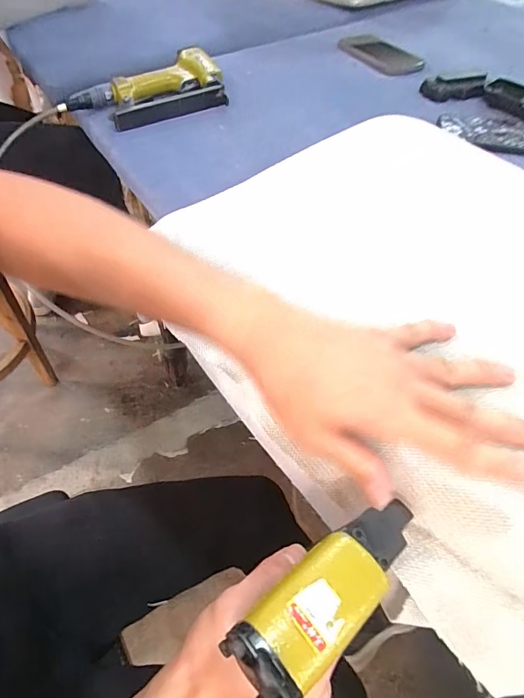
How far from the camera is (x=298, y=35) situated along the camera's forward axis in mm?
879

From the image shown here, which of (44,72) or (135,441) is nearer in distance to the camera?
(44,72)

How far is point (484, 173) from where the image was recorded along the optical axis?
0.507 m

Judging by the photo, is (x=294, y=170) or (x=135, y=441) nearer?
(x=294, y=170)

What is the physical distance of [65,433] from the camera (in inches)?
43.47

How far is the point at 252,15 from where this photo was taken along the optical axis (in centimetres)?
89.2

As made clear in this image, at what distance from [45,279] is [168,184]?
0.321 metres

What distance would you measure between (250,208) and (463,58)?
26.84 inches

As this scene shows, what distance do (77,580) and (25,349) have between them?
0.743 metres

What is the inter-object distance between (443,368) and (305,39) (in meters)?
0.848

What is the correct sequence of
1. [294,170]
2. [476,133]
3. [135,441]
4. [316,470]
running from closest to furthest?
[316,470] < [294,170] < [476,133] < [135,441]

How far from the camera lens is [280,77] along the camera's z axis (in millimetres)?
771

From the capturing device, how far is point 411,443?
259 millimetres

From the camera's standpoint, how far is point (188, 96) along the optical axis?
66.0 cm

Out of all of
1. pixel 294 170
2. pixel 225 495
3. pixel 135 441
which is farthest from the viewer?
pixel 135 441

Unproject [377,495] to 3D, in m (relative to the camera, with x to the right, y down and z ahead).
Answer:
(0.071, 0.095, 0.280)

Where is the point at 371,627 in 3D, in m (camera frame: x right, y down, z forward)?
(0.202, 0.537, 0.819)

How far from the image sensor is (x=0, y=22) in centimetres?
80.1

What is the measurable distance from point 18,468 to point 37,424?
0.130 metres

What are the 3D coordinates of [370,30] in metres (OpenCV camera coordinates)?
(0.209, -0.643, 0.922)

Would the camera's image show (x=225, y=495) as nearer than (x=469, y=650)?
No

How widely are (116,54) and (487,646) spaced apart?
1.010 m

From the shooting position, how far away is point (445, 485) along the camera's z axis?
287 mm
